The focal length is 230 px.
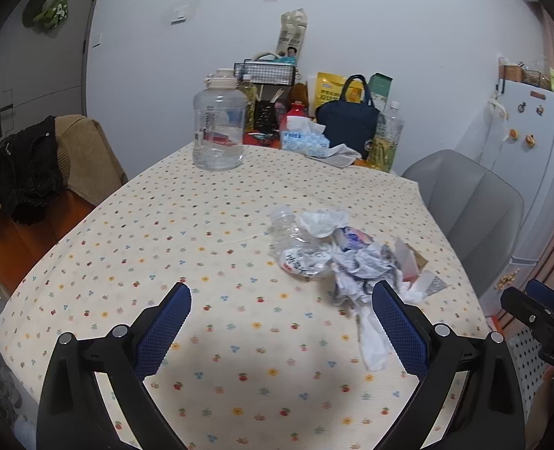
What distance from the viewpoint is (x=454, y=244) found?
551mm

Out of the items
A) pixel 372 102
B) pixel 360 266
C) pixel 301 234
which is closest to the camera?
pixel 360 266

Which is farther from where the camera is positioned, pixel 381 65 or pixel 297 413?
pixel 381 65

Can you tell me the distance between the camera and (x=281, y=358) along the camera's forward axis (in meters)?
0.17

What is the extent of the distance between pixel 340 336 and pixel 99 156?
624mm

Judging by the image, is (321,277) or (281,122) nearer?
(321,277)

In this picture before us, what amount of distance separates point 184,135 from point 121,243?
3.343 feet

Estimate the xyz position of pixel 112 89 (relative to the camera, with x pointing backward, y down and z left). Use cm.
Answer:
(-94.8, -85.1, 104.7)

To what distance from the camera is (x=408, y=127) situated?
35.94 inches

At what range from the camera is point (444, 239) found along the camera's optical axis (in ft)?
1.23

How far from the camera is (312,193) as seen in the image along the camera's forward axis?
1.447ft

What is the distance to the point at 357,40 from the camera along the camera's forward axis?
2.376 feet

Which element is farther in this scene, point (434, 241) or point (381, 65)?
point (381, 65)

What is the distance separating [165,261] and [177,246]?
3.1 cm

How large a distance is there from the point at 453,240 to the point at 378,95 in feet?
2.23

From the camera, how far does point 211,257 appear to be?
0.872ft

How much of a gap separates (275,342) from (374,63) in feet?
3.69

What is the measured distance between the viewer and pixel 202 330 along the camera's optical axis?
186 mm

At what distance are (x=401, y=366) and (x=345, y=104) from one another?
2.398 feet

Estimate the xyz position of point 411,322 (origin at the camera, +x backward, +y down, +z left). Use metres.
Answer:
(-0.072, 0.039, -0.053)

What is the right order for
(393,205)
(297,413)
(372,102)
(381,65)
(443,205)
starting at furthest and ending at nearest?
(381,65)
(372,102)
(443,205)
(393,205)
(297,413)

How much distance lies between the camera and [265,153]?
594mm

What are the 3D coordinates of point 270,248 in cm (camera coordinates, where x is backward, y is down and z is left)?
(-29.4, 3.1, 0.9)
